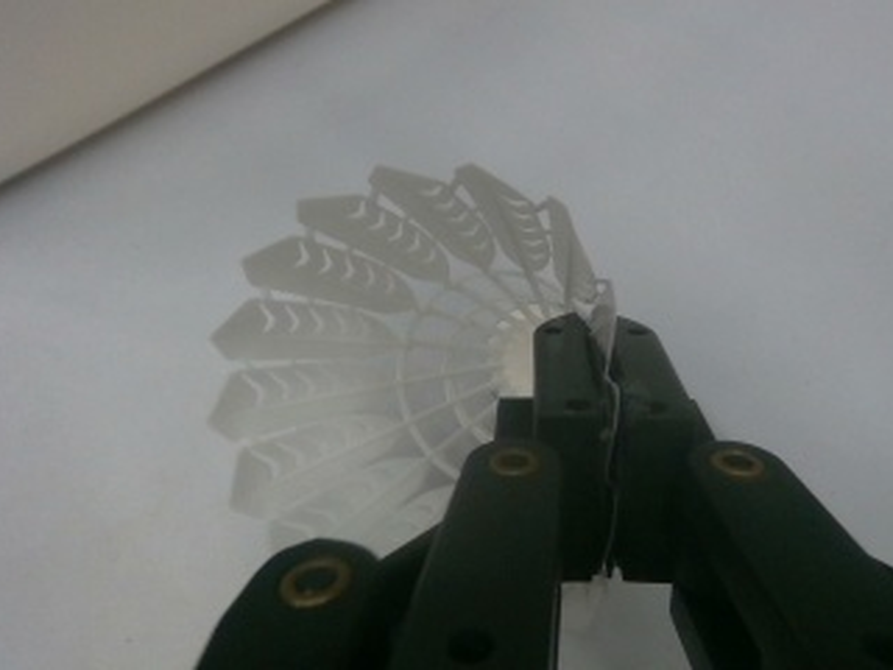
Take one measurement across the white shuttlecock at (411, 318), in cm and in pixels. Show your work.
Physical span ~ 10.8 cm
Endpoints: (233, 500), (528, 199)
Apparent span = sqrt((528 - 233)**2 + (500 - 199)**2) = 421 px
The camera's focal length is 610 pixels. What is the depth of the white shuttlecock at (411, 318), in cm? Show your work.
Distance from the camera = focal length * physical span / apparent span = 610 * 10.8 / 421 = 15.6 cm
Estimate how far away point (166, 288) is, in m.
0.16
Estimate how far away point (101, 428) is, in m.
0.14
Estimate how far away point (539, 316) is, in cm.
16.3
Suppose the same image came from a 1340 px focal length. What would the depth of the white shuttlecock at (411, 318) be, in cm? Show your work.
Distance from the camera = focal length * physical span / apparent span = 1340 * 10.8 / 421 = 34.4 cm
